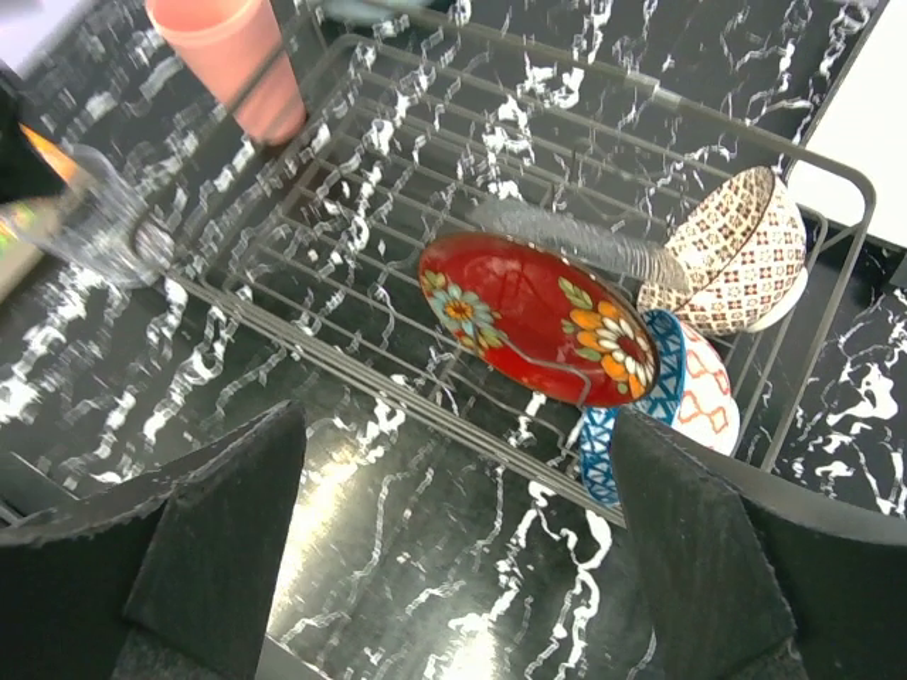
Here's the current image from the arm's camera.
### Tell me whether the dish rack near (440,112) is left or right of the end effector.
From what I can see, left.

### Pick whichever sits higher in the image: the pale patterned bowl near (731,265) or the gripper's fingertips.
In the image, the pale patterned bowl near (731,265) appears higher than the gripper's fingertips.

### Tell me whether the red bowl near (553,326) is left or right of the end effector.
From what I can see, right.

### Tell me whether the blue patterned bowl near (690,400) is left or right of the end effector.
From what I can see, right.

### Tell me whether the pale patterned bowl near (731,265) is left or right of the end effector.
From what I can see, right.

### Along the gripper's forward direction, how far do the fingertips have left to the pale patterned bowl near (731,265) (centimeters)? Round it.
Around 14 cm to go.

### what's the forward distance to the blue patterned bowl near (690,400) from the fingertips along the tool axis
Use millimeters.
72 mm ahead.

